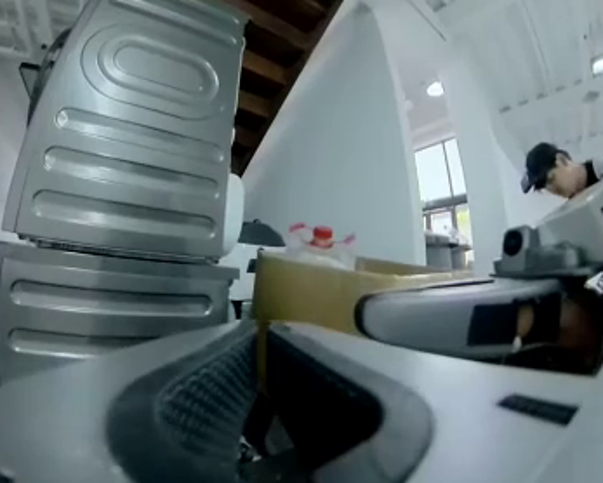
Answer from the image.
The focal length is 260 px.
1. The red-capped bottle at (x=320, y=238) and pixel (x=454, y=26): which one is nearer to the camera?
red-capped bottle at (x=320, y=238)
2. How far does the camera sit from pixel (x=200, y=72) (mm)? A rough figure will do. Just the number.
560
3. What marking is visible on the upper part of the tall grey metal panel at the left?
It has a raised pattern of nested rounded oblong outlines.
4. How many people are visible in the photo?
There is one person visible.
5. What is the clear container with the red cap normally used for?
Holding liquid
